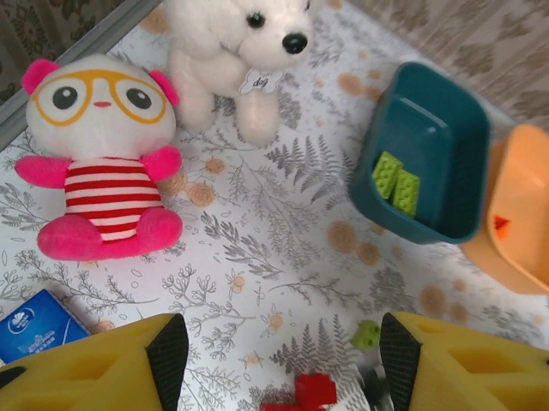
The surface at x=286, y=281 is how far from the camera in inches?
14.7 inches.

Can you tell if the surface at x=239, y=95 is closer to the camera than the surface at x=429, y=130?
Yes.

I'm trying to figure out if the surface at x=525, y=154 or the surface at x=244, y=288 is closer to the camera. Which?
The surface at x=244, y=288.

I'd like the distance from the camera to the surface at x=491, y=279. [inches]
18.4 inches.

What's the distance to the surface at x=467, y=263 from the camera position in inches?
18.2 inches.

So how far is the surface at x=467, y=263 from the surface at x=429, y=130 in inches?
8.1 inches.

